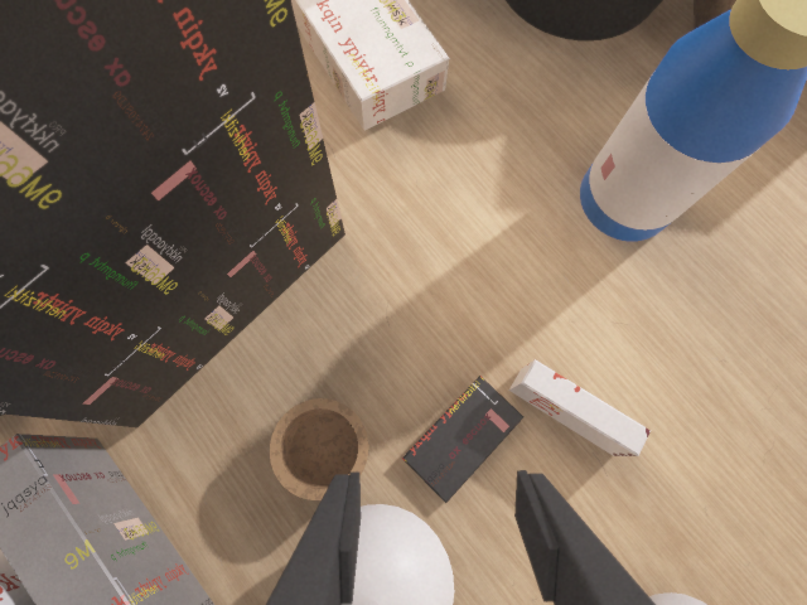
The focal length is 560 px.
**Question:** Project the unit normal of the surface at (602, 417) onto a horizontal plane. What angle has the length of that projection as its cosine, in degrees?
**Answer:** 90

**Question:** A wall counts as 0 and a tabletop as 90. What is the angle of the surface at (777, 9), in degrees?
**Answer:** 90

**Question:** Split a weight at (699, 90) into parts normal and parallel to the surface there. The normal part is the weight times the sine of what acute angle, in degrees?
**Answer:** 23

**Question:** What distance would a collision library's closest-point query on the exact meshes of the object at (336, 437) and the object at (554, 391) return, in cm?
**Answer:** 6.6

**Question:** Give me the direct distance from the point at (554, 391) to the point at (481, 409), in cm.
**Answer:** 3.4

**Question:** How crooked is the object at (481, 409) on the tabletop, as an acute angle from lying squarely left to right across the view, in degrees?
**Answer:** 46

